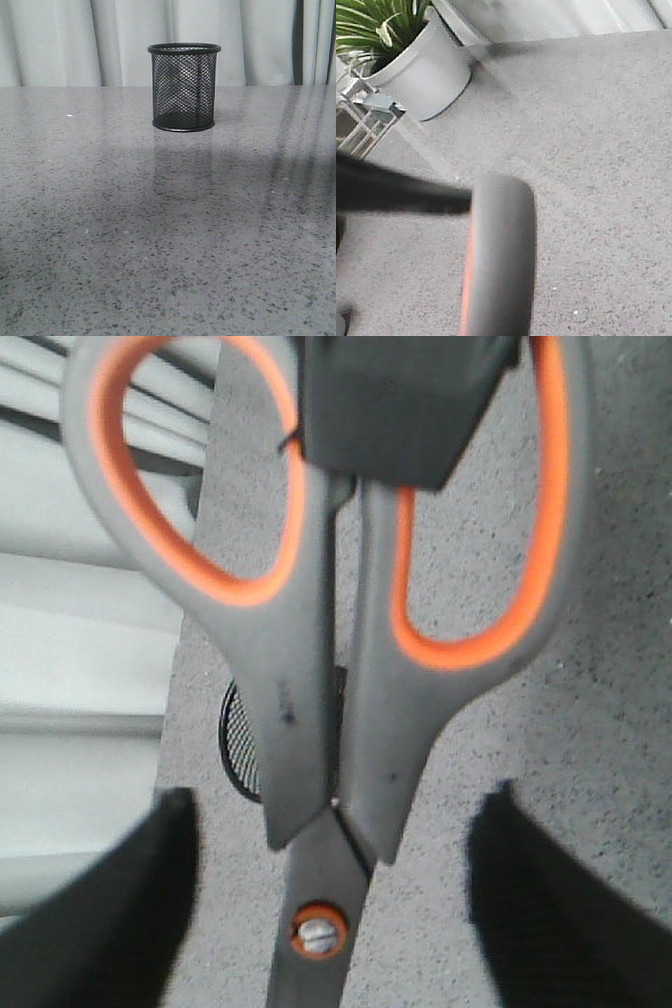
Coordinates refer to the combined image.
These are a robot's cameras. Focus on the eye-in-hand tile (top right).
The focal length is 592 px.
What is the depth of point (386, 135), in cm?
127.4
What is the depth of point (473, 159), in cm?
90.8
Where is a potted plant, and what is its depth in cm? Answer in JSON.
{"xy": [394, 19], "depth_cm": 100.8}
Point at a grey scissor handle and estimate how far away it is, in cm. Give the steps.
Location: (497, 273)
Endpoints: (463, 280), (533, 286)
Size in the image = sqrt((533 - 463)**2 + (286 - 280)**2) = 70 px
Actual size ~ 1.1 cm
Distance from the camera = focal length * actual size / size in the image = 592 * 1.1 / 70 = 9.3 cm
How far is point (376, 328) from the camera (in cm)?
77.1
